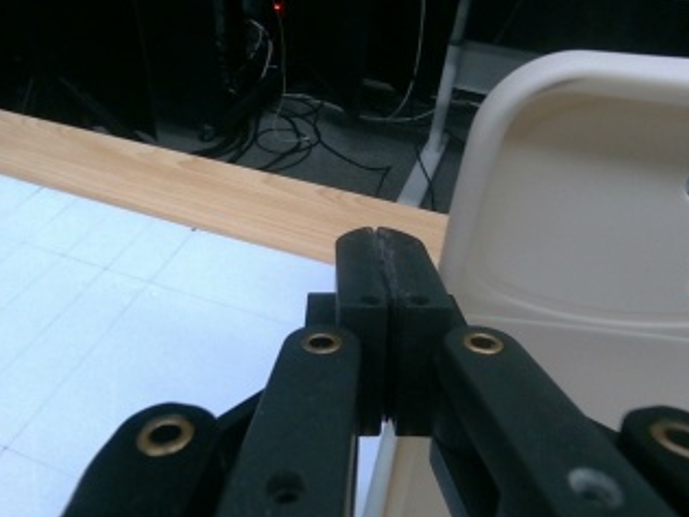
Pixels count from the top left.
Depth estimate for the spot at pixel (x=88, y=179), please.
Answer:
36.3 cm from the camera.
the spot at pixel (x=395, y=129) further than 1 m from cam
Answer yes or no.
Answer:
yes
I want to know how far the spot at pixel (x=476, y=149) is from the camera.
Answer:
Maybe 8.2 cm.
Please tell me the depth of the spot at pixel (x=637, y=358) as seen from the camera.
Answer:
Its depth is about 9.6 cm.
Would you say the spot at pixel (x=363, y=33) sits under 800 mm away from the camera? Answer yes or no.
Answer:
no
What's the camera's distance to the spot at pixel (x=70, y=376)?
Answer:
22.1 cm or so.
